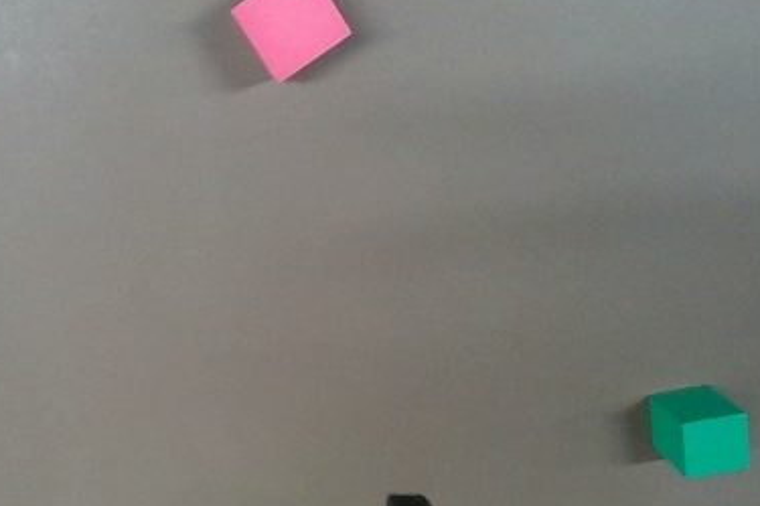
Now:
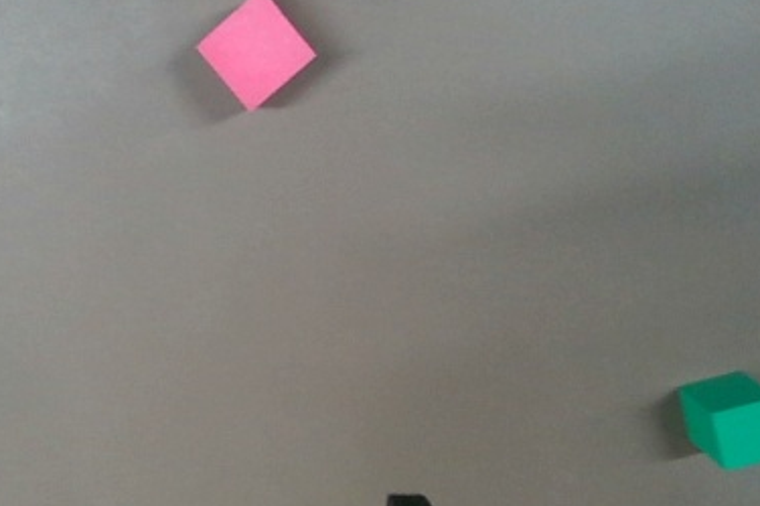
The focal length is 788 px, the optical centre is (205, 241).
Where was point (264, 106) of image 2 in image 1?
[291, 79]
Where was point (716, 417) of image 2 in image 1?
[686, 428]
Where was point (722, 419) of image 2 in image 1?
[691, 430]
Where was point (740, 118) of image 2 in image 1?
[744, 143]
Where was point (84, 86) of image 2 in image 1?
[103, 36]
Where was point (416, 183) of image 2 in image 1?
[428, 173]
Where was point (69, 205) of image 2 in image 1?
[74, 159]
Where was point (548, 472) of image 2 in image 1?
[517, 467]
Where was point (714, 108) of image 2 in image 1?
[721, 130]
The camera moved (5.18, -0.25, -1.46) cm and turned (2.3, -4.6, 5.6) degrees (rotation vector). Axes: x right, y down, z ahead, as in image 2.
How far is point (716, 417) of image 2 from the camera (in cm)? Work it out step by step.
Same point in image 1: (686, 428)
Lens distortion: small
Corrected for the turn = (686, 428) rotated by (-2.3, 4.6, -5.6) degrees = (802, 419)
Parallax in x = 802 - 716 = 86 px
Pixels from centre = 802 - 205 = 597 px
Depth = (focal length × move right - pixels from centre × move ahead) / parallax = (788 × 5.18 - 597 × (-1.46)) / 86 = (4081.84 - (-871.62)) / 86 = 4953.46 / 86 = 57.6 cm
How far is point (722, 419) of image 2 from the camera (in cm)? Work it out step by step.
Same point in image 1: (691, 430)
Lens distortion: small
Corrected for the turn = (691, 430) rotated by (-2.3, 4.6, -5.6) degrees = (808, 421)
Parallax in x = 808 - 722 = 86 px
Pixels from centre = 808 - 205 = 603 px
Depth = (focal length × move right - pixels from centre × move ahead) / parallax = (788 × 5.18 - 603 × (-1.46)) / 86 = (4081.84 - (-880.38)) / 86 = 4962.22 / 86 = 57.7 cm
